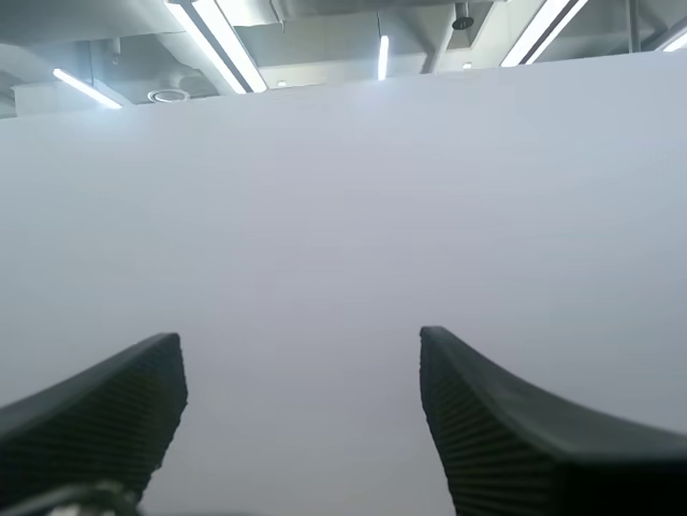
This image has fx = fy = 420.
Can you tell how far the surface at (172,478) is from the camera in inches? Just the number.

19.8

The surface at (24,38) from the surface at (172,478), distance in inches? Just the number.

113.5

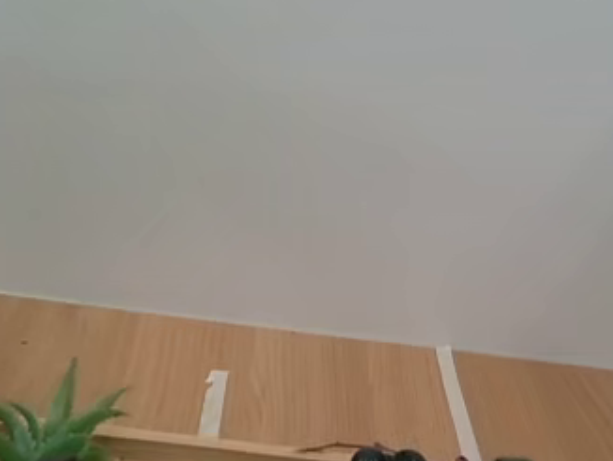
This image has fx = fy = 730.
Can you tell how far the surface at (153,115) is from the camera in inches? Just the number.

18.7

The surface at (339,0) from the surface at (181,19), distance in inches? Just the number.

3.7

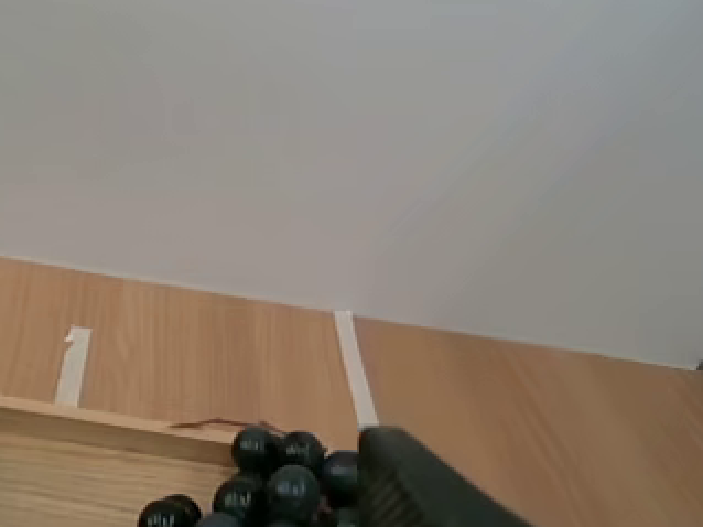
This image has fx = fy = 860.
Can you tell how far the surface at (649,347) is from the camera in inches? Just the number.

24.9

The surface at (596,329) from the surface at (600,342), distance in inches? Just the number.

0.5

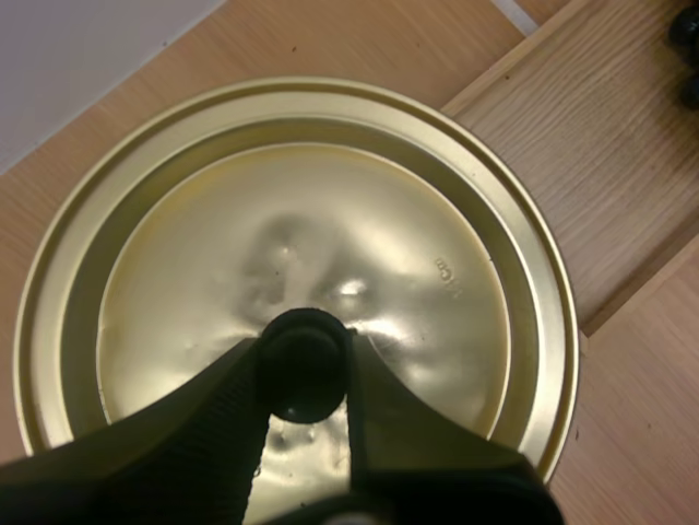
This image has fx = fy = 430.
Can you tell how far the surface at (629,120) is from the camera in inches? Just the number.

10.5

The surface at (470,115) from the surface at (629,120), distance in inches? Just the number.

4.1

